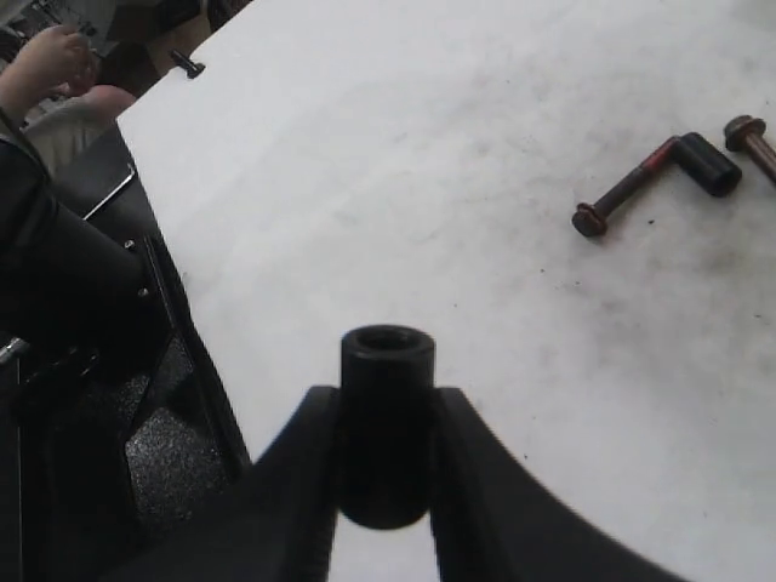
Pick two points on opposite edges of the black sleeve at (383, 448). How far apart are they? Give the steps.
Real size ~ 3.7 cm
Edge pixels: (379, 529), (390, 324)
Size in the image = sqrt((390 - 379)**2 + (529 - 324)**2) = 205 px
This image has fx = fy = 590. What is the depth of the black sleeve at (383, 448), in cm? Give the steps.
Distance = focal length * real size / size in the image = 590 * 3.7 / 205 = 10.6 cm
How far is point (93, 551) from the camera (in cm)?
36.0
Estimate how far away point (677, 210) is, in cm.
31.5
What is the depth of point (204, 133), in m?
0.607
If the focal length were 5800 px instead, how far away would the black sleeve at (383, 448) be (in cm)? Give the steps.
Distance = focal length * real size / size in the image = 5800 * 3.7 / 205 = 104.7 cm
